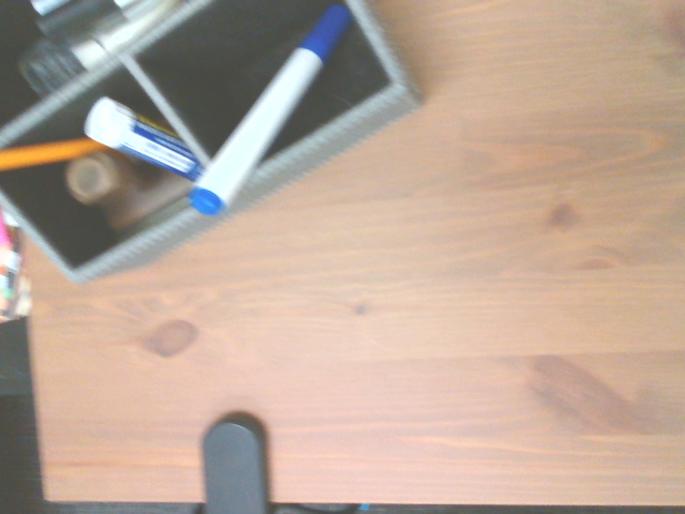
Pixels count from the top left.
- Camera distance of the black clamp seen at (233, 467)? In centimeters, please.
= 37.8
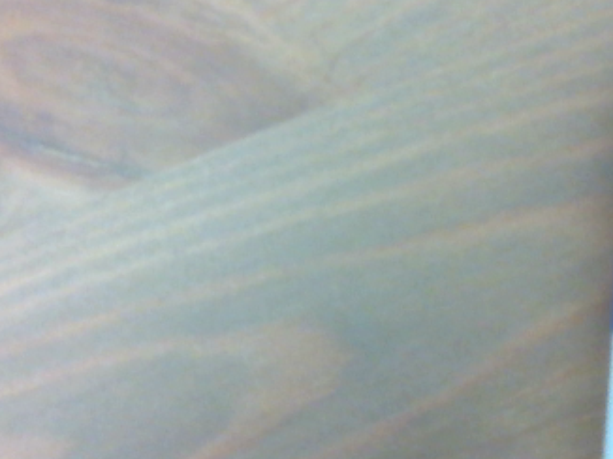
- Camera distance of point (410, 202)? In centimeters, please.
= 14.9
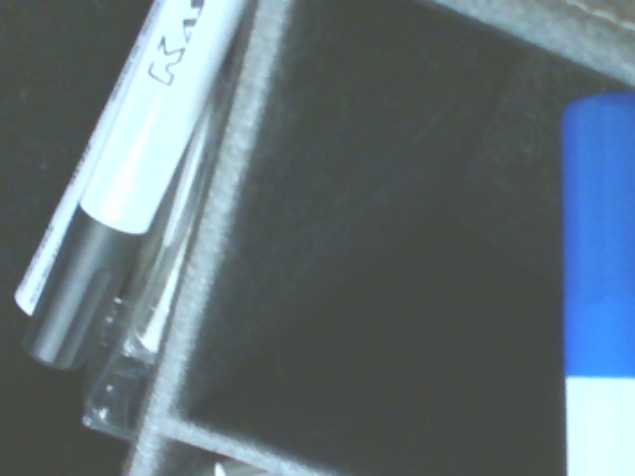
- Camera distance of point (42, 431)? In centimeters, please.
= 27.2
